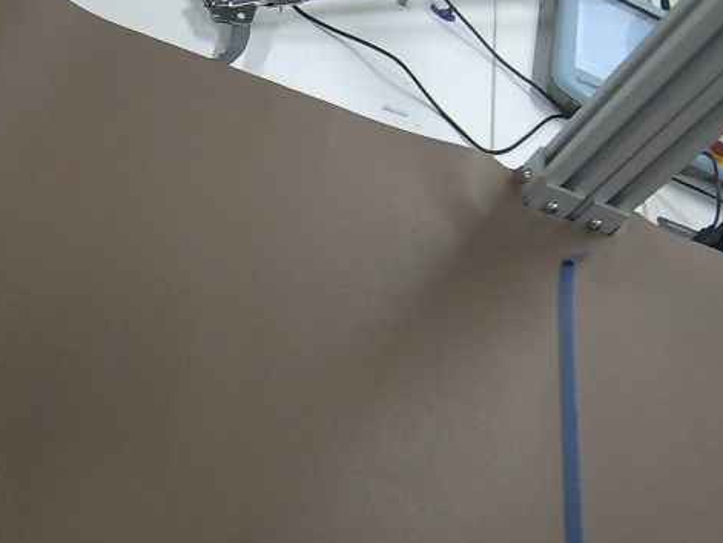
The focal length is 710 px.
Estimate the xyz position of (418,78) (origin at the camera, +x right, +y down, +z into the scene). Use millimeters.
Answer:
(53, -182, 684)

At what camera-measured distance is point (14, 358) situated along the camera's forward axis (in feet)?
0.991

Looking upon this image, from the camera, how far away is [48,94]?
37.6cm

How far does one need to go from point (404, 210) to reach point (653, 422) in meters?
0.200

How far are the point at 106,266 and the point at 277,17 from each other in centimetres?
38.0

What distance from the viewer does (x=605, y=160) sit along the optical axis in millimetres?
446

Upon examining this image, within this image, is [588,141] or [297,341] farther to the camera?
[588,141]

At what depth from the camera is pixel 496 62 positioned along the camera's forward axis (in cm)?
75.0

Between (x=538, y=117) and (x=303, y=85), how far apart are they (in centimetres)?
25.5

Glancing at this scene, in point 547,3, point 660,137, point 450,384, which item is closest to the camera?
point 450,384

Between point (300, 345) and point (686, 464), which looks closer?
point (300, 345)

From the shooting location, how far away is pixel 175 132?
399 mm

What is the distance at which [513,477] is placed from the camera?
1.253 feet

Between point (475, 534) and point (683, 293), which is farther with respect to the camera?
point (683, 293)

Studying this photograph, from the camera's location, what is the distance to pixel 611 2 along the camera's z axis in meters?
0.854

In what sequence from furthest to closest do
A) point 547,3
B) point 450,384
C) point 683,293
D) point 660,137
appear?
1. point 547,3
2. point 683,293
3. point 660,137
4. point 450,384

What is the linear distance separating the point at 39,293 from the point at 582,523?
0.301m

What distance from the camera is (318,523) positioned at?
1.062ft

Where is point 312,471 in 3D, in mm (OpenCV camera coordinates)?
(-23, 95, 335)

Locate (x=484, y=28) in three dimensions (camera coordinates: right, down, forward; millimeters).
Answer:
(129, -258, 769)

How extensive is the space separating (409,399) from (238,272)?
0.112 m

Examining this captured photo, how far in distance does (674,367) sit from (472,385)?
0.164 m

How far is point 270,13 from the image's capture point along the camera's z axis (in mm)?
643
